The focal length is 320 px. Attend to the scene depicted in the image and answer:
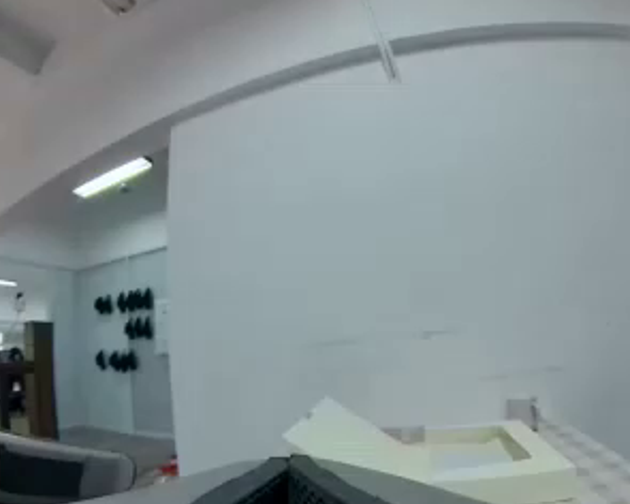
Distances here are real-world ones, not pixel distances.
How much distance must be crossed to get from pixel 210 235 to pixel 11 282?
404.5cm

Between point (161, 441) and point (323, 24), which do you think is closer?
point (323, 24)

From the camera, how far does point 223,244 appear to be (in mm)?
1230

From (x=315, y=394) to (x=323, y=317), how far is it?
10.12 inches

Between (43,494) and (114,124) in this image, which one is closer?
(43,494)

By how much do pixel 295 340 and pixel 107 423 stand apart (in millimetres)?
3946

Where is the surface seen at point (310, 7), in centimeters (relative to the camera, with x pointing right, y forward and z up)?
(0.0, 138.7, 116.5)

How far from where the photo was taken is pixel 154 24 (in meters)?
1.769

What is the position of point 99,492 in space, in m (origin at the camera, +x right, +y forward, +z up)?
(-0.106, 0.111, -0.116)

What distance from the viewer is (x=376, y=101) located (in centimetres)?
119.7

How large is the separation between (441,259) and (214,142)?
3.440 feet

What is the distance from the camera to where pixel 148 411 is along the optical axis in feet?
10.539

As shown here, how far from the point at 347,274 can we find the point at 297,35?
110.1 centimetres

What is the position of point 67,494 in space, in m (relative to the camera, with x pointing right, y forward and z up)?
(-0.116, 0.099, -0.110)

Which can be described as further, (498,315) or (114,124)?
(114,124)

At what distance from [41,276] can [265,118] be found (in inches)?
167.45

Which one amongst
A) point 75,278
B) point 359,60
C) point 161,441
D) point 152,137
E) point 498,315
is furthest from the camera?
point 75,278

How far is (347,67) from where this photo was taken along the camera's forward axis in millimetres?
1281

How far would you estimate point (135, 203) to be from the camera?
3736 mm

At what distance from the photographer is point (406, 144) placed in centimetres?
111.9

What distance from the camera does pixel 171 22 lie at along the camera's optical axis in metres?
1.708

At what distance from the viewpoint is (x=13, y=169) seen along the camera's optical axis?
1.957 metres

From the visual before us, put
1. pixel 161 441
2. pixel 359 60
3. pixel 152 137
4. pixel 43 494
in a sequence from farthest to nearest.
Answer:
pixel 161 441 > pixel 152 137 > pixel 359 60 > pixel 43 494
